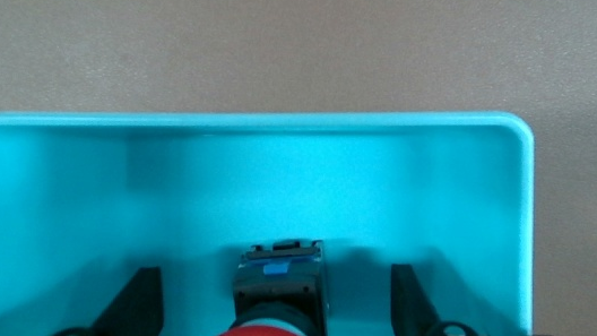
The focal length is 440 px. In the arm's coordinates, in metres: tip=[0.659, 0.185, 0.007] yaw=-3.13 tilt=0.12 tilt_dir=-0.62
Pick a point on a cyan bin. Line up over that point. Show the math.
Cyan bin: at (41, 190)
Where the gripper would land: (276, 280)
Error right in the picture ≈ -0.071 m
Error up in the picture ≈ 0.039 m
Picture right, in the arm's axes = (cos(yaw), sin(yaw)) = (cos(-3.13), sin(-3.13)) = (-1.000, -0.012)
Picture up, in the arm's axes = (-sin(yaw), cos(yaw)) = (0.012, -1.000)
Move = error right × picture right + error up × picture up = -0.071 × (-1.000, -0.012) + 0.039 × (0.012, -1.000) = (0.071, -0.038) m
Target = tip + move = (0.659, 0.185) + (0.071, -0.038) = (0.730, 0.147) m
Distance to move = √(0.071² + (-0.038)²) = 0.081 m
Lined up already (within 0.02 m)? 0.081 ≥ 0.02, so no
